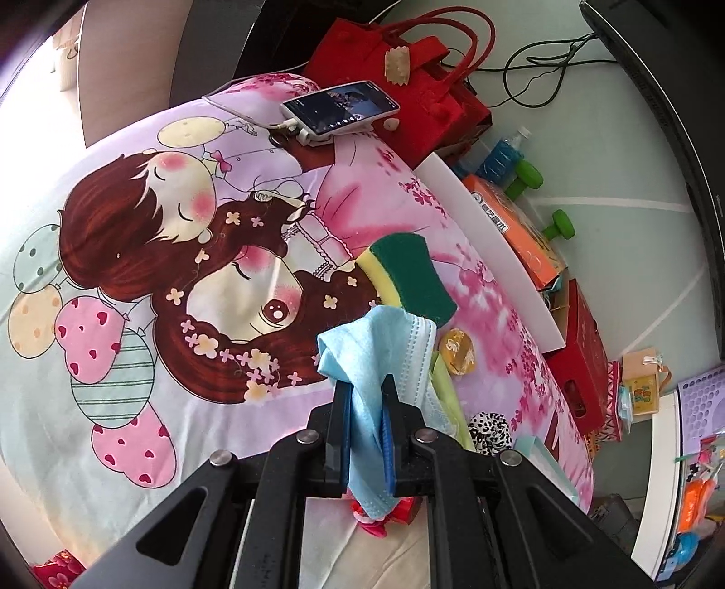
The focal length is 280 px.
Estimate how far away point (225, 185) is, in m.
0.201
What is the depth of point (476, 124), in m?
0.380
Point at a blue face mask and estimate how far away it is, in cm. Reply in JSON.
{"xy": [393, 342], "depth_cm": 12.2}
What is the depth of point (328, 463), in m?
0.067
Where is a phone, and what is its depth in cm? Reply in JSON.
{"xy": [326, 113], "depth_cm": 27.4}
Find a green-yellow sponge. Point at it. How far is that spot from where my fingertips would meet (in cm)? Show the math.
Where the fingertips would meet: pixel (360, 384), depth ≈ 13.1 cm
Green-yellow sponge: pixel (398, 267), depth ≈ 24.7 cm
Ahead = object depth - fingertip depth = 24.7 - 13.1 = 11.6 cm
Right of the fingertips ≈ 3.4 cm
Down from the fingertips ≈ -7.5 cm
Distance = sqrt(ahead^2 + right^2 + down^2) = sqrt(11.6^2 + 3.4^2 + (-7.5)^2) = 14.2 cm
